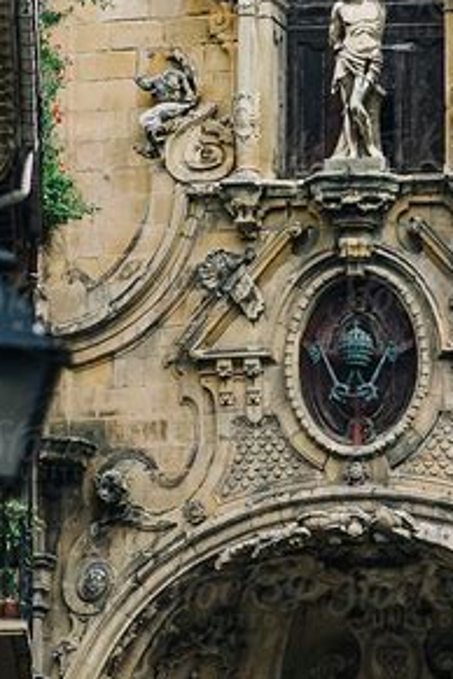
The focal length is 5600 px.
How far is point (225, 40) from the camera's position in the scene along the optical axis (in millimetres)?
60383

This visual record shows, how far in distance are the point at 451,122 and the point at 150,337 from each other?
13.0ft

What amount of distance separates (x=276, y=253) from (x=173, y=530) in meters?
3.16

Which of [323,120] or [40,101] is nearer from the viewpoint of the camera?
[40,101]

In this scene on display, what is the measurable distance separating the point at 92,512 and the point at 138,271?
2.69 m

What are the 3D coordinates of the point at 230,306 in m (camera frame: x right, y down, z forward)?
(0.04, -0.35, 59.75)

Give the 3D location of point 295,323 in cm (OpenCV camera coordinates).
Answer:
(73, -17, 5964)

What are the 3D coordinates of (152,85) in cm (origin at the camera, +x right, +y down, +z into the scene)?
(-80, -275, 6057)

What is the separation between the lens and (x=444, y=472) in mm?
59282

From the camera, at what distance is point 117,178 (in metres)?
60.5

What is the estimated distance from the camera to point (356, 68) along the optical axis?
195 ft

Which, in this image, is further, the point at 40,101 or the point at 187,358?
the point at 187,358

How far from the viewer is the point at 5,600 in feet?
156

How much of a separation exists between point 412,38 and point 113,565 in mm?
6612

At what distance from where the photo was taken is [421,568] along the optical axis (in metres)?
59.9

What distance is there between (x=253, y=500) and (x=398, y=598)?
2300 mm

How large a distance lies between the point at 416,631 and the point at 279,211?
4981 millimetres

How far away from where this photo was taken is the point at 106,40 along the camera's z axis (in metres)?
60.9

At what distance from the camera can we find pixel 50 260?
197 ft

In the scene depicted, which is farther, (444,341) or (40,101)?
(444,341)

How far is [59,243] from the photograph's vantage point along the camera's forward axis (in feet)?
197
